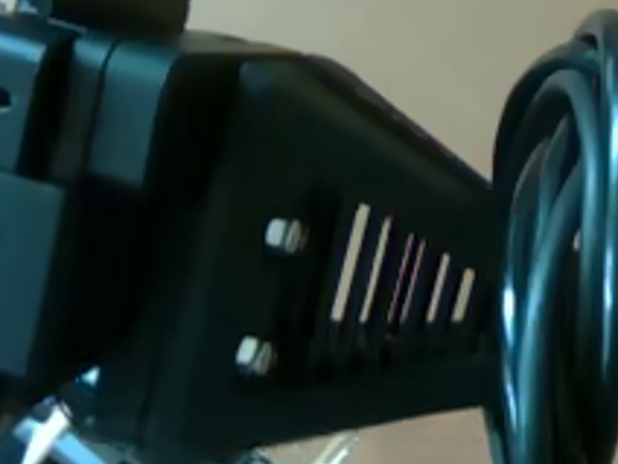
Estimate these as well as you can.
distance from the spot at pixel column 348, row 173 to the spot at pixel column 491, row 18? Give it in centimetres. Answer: roughly 81.4 cm
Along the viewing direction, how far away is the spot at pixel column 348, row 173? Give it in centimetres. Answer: Depth: 15.5 cm.
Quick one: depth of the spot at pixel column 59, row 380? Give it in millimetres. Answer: 150 mm.
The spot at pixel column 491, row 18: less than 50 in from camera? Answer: yep
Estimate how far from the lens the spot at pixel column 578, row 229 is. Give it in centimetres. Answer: About 9.8 cm.
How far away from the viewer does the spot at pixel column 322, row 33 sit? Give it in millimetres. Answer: About 909 mm.
